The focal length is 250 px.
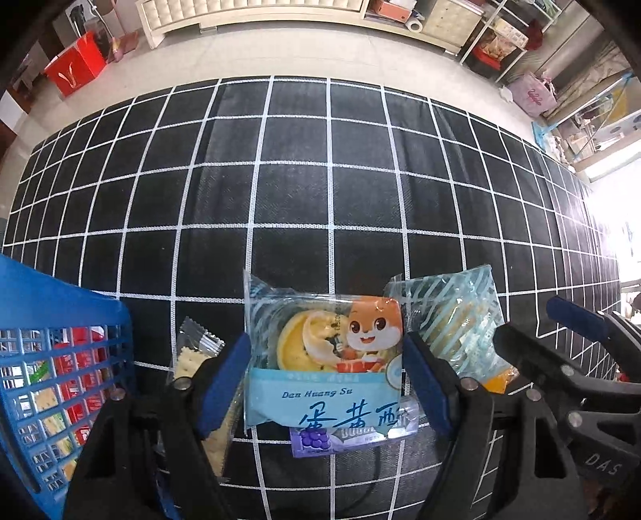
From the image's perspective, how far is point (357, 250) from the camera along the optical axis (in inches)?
5.85

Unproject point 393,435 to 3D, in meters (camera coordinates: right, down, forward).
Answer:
(0.038, 0.094, 0.111)

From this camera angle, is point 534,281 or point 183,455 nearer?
point 183,455

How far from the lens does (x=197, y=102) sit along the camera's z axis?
0.149 metres

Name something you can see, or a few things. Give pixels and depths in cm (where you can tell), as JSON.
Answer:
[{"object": "clear cracker packet", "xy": [192, 355]}, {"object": "cartoon squirrel", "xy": [329, 360], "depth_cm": 10.4}, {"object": "blue basket", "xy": [80, 308]}, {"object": "purple grape packet", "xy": [316, 440], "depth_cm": 10.5}]

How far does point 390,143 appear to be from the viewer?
165 millimetres

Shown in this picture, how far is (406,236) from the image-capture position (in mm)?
155

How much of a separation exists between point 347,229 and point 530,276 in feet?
0.590

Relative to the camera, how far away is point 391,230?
0.504 feet

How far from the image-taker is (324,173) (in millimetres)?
153

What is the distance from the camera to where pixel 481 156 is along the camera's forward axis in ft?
0.592

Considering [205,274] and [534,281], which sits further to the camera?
[534,281]

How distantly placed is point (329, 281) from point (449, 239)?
93mm

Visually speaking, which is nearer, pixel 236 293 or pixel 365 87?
pixel 236 293

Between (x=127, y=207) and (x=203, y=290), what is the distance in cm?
9.1

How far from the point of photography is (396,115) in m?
0.171

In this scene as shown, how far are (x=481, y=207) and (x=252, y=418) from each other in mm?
218

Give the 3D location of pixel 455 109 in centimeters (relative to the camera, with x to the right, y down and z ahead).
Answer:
(13.4, -16.3, 18.6)
